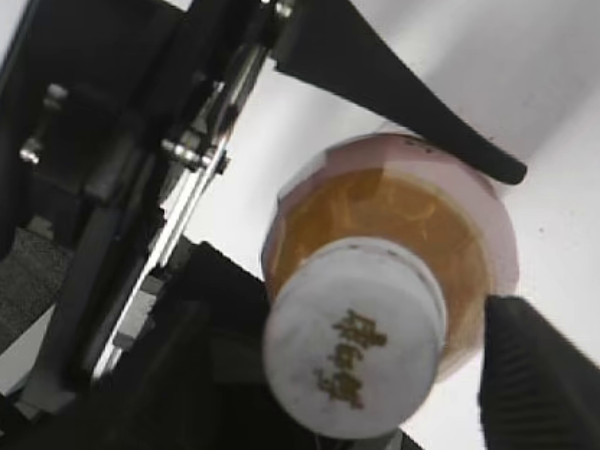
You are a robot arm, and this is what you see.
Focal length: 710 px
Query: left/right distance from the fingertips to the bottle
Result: Right: 0.3 in
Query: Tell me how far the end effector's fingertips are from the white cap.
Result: 0.4 in
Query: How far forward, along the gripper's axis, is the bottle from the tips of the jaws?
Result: 0.5 in
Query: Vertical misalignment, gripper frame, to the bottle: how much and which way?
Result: Up: 0.5 in
